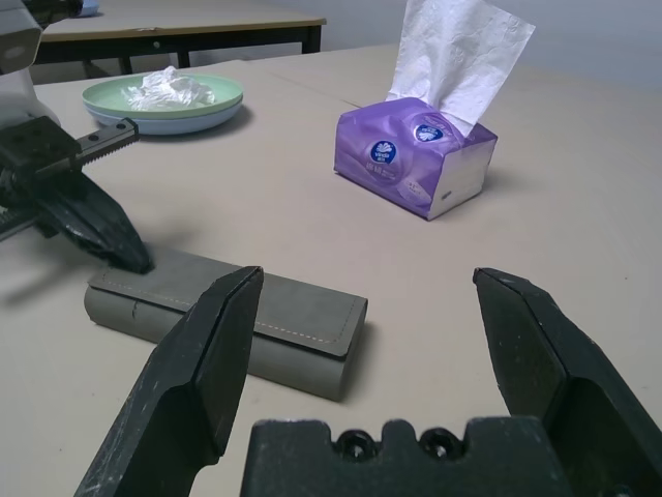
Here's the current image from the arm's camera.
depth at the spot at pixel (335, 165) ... 41.8 centimeters
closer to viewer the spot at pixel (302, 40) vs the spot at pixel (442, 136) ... the spot at pixel (442, 136)
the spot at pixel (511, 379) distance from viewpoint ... 9.9 centimeters
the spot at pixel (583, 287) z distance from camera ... 30.0 centimeters
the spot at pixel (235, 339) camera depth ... 10.0 centimeters
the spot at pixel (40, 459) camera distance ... 17.2 centimeters
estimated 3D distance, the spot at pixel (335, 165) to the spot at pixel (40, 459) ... 32.8 centimeters
